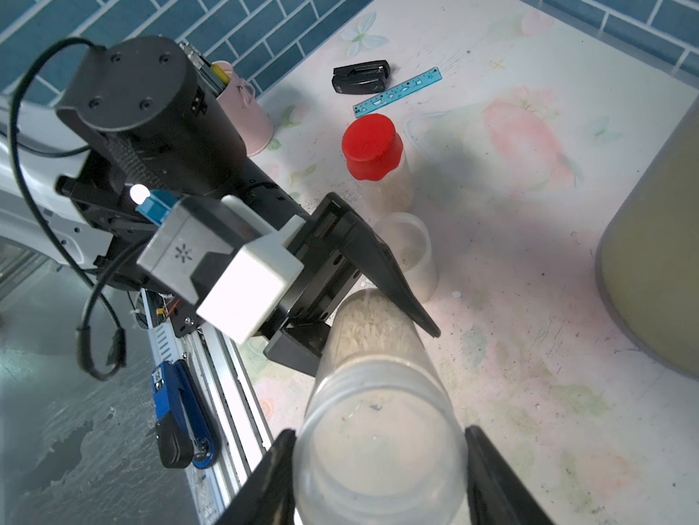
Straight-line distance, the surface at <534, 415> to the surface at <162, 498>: 51 centimeters.
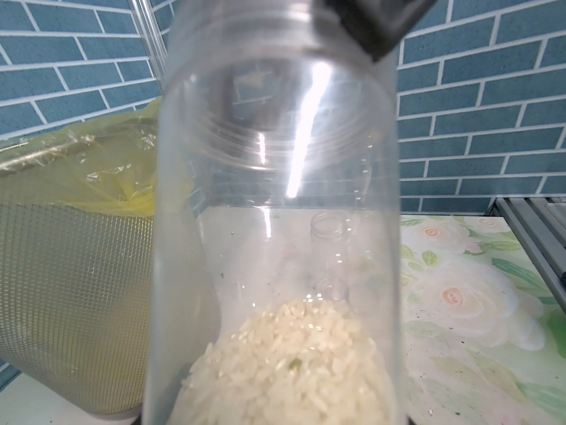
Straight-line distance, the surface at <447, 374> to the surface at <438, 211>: 40 centimeters.
